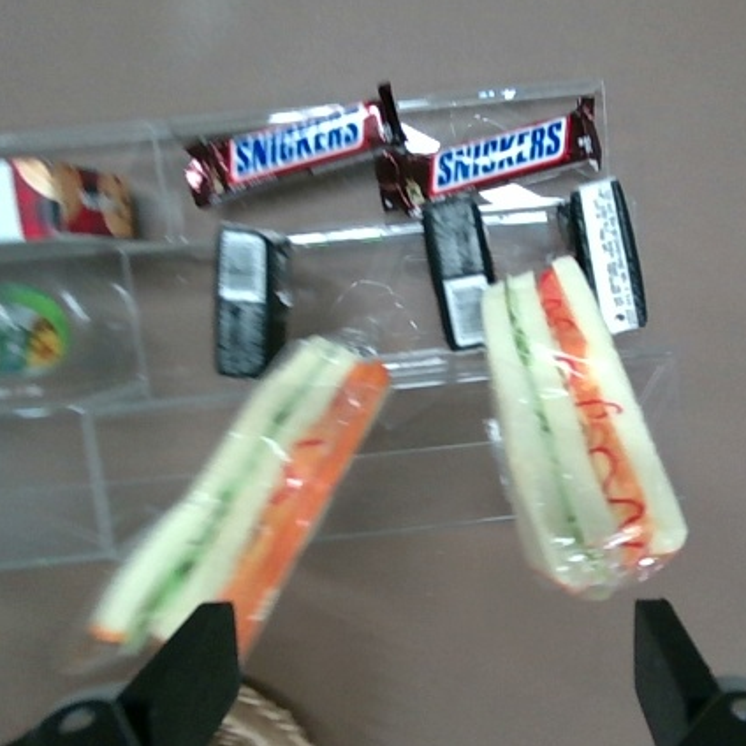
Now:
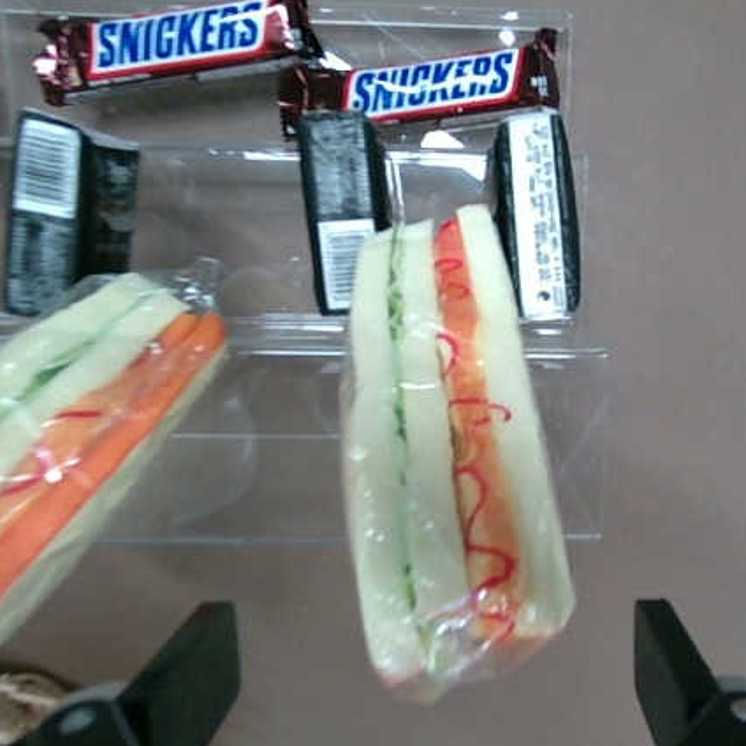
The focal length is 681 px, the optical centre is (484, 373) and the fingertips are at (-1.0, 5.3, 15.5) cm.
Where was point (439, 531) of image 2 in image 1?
[589, 492]
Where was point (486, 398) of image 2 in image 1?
[601, 399]
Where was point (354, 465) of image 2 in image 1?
[518, 455]
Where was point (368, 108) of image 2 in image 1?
[451, 179]
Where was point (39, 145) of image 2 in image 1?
[237, 250]
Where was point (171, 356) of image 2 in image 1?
[358, 395]
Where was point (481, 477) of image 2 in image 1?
[610, 453]
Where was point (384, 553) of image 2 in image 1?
[551, 511]
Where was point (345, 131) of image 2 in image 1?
[459, 212]
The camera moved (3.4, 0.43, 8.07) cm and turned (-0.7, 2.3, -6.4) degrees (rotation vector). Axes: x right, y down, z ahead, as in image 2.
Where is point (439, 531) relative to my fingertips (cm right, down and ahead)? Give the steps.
In image 1: (589, 492)
Lens distortion: small
Corrected for the turn = (589, 492) rotated by (0.7, -2.3, 6.4) degrees = (548, 492)
Shift in x = 548 − 439 = 109 px
Pixels from centre = 548 − 484 = 64 px
Depth = (focal length × move right − pixels from centre × move ahead) / shift = (681 × 3.4 − 64 × 8.07) / 109 = (2315.4 − 516.48) / 109 = 1798.92 / 109 = 16.5 cm
Right of the camera = (x − centre x) × depth / focal length = (439 − 484) × 16.5 / 681 = -1.1 cm
Down from the camera = (y − centre y) × depth / focal length = (531 − 373) × 16.5 / 681 = 3.8 cm
From the fingertips = (right, down, depth) − fingertips = (-1.1, 3.8, 16.5) − (-1.0, 5.3, 15.5) = (-0.1, -1.5, 1.0) cm
Between the fingers? maybe
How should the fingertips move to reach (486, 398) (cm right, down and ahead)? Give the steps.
In image 1: (601, 399)
Lens distortion: small
Corrected for the turn = (601, 399) rotated by (0.7, -2.3, 6.4) degrees = (570, 402)
Shift in x = 570 − 486 = 84 px
Pixels from centre = 570 − 484 = 86 px
Depth = (focal length × move right − pixels from centre × move ahead) / shift = (681 × 3.4 − 86 × 8.07) / 84 = (2315.4 − 694.02) / 84 = 1621.38 / 84 = 19.3 cm
Right of the camera = (x − centre x) × depth / focal length = (486 − 484) × 19.3 / 681 = 0.1 cm
Down from the camera = (y − centre y) × depth / focal length = (398 − 373) × 19.3 / 681 = 0.7 cm
From the fingertips = (right, down, depth) − fingertips = (0.1, 0.7, 19.3) − (-1.0, 5.3, 15.5) = (1.1, -4.6, 3.8) cm
Between the fingers? no
